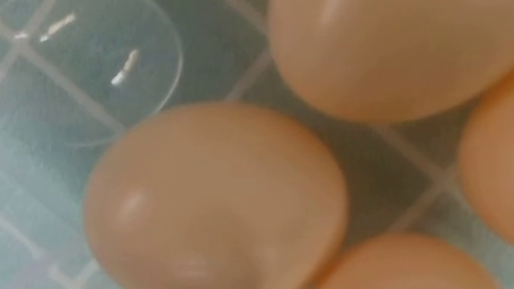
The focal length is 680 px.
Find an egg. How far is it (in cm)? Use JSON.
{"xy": [214, 206], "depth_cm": 11.8}
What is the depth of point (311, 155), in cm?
12.4
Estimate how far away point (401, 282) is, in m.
0.12
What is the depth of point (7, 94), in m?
0.17
